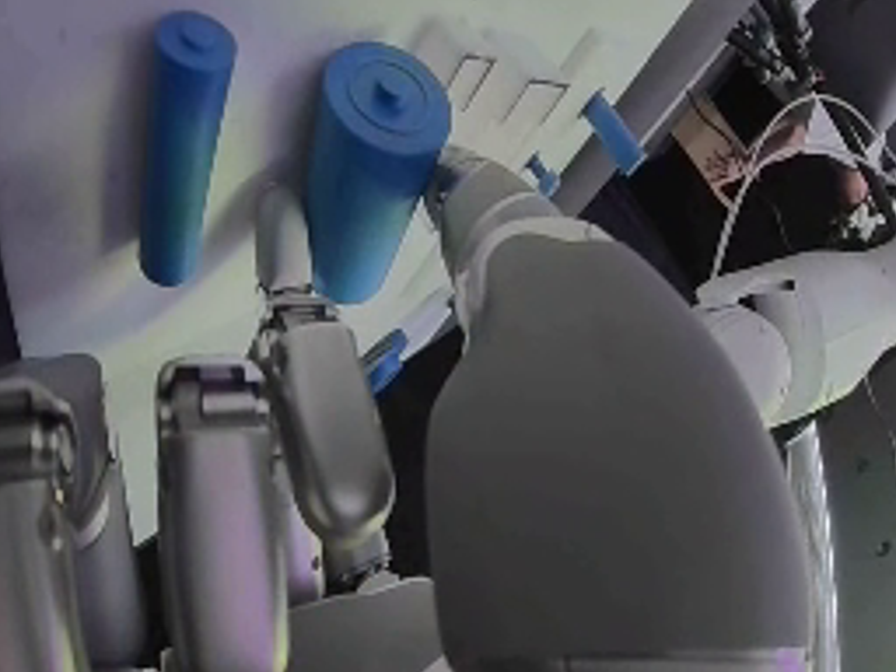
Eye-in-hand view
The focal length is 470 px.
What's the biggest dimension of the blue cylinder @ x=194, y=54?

1.9 inches

